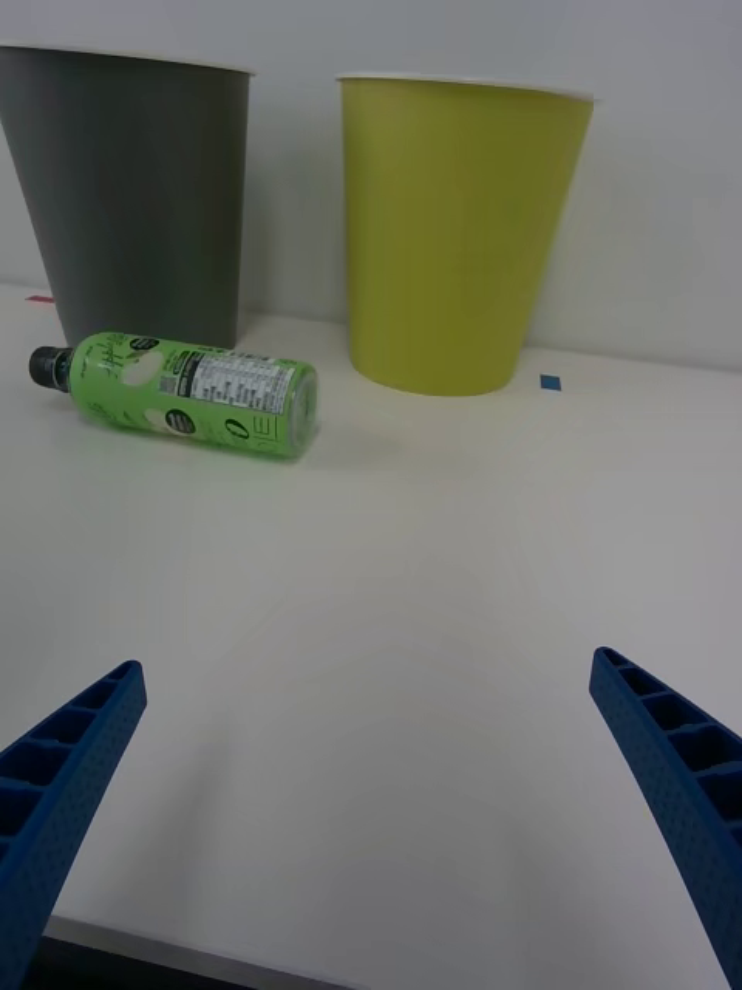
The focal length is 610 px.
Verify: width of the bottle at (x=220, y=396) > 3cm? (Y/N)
Y.
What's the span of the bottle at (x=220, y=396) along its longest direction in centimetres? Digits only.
20.6
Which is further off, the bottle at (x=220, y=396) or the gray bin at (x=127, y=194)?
gray bin
